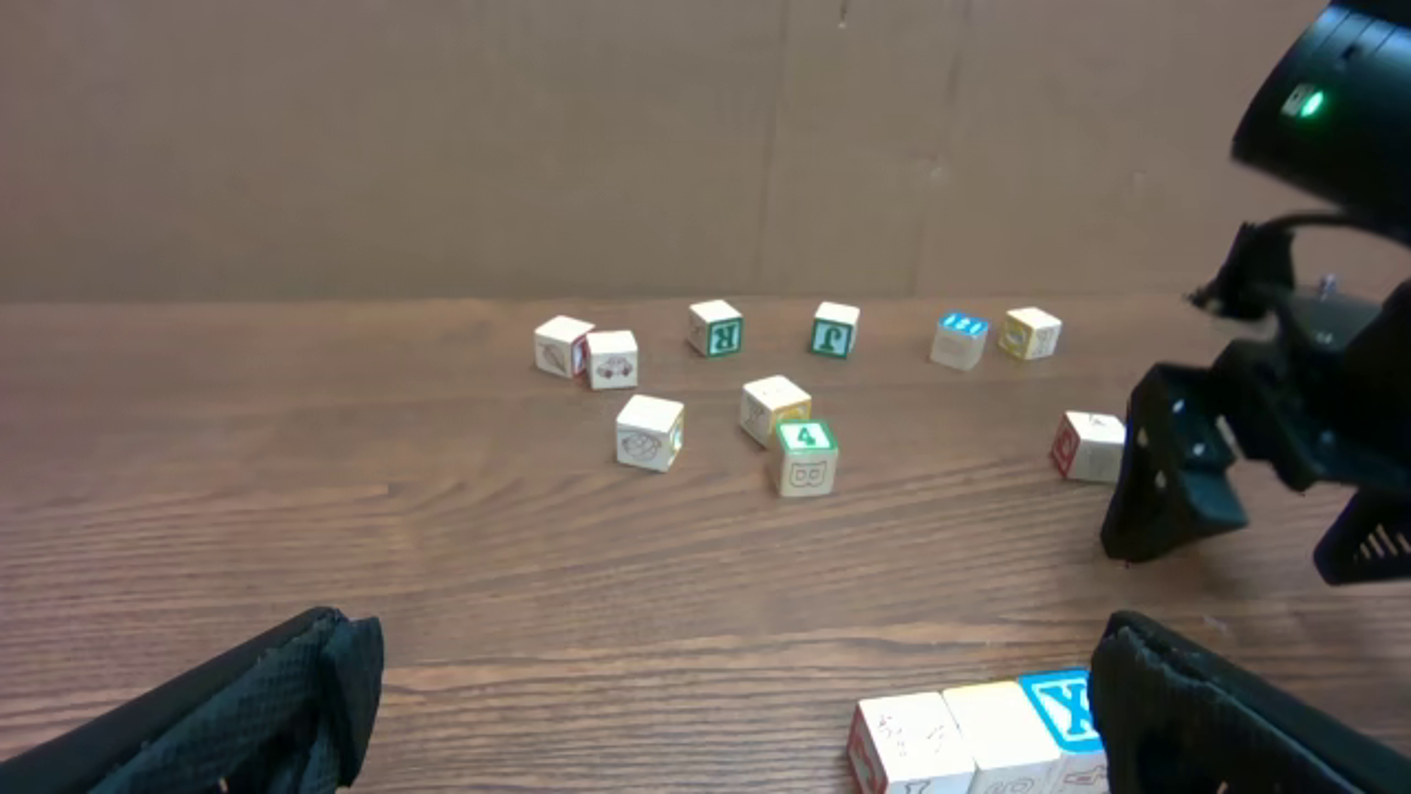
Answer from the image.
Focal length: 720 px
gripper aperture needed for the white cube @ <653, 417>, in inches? 1.4 inches
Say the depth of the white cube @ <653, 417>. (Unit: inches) 15.7 inches
